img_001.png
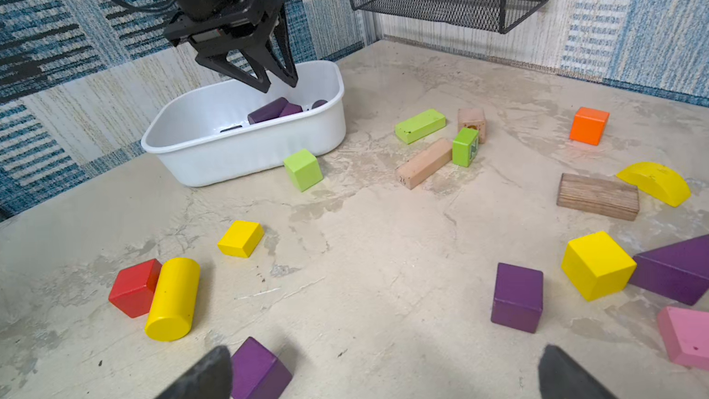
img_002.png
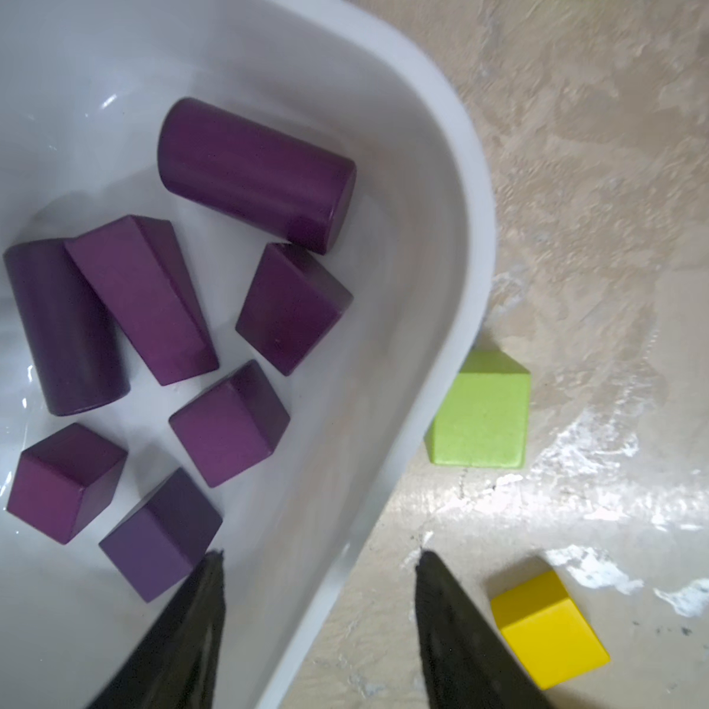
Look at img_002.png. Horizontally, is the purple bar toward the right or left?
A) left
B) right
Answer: A) left
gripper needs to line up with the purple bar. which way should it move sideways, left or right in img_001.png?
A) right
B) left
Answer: A) right
